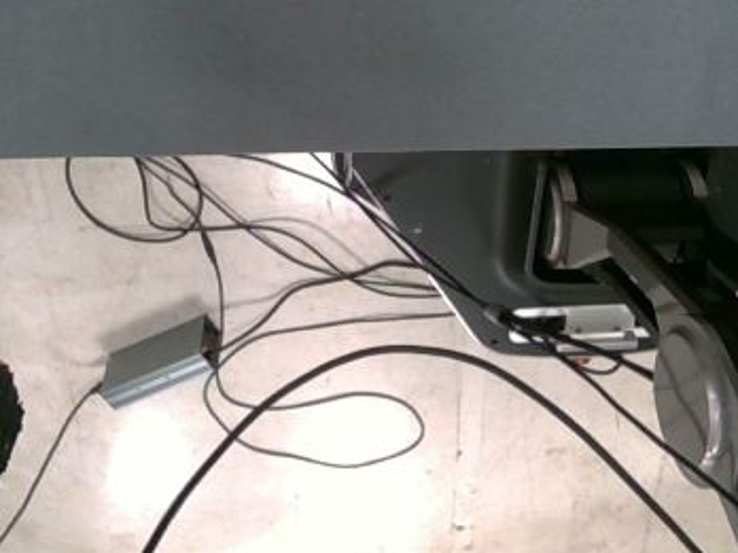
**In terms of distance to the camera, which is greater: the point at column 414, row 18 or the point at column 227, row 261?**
point at column 227, row 261

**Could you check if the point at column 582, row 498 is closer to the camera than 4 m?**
Yes.

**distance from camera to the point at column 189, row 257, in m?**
1.31

